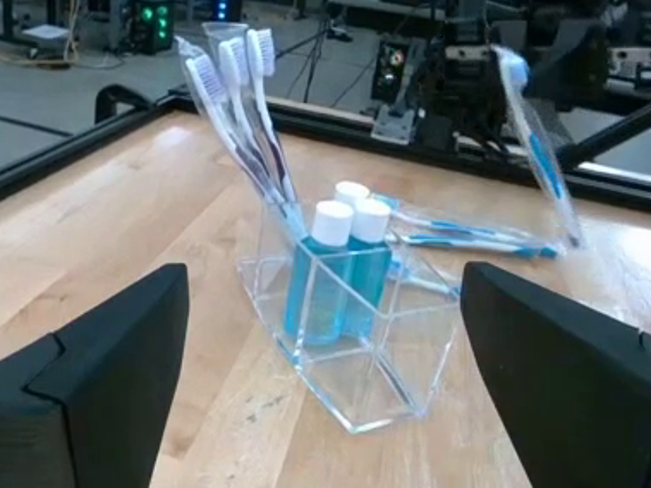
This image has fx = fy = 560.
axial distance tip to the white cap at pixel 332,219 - 212 millimeters
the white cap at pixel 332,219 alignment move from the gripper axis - 26 millimeters to the right; 79 millimeters down
